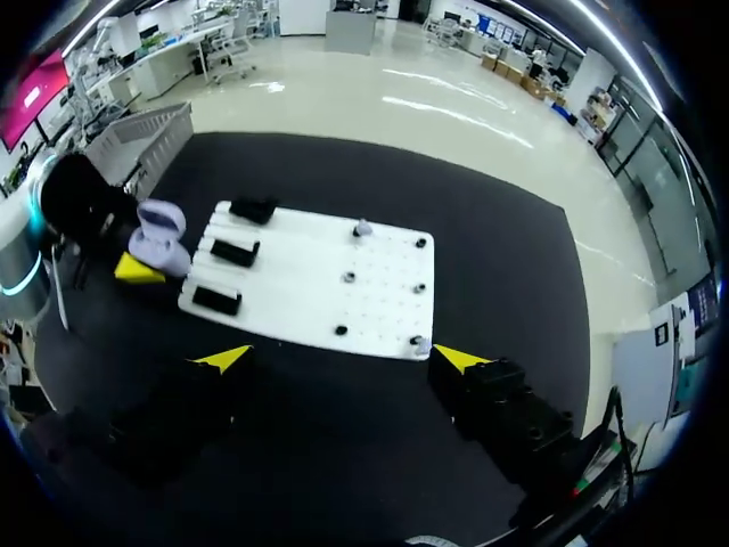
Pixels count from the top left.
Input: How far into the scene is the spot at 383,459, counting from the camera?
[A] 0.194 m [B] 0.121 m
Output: A
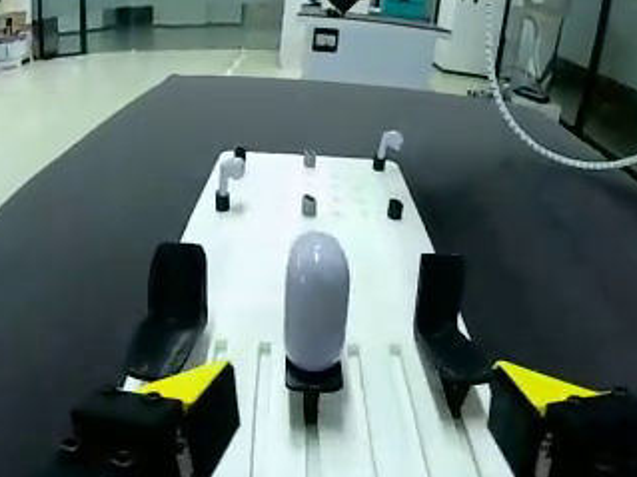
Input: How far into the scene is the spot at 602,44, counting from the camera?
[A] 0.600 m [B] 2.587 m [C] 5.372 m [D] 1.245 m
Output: B
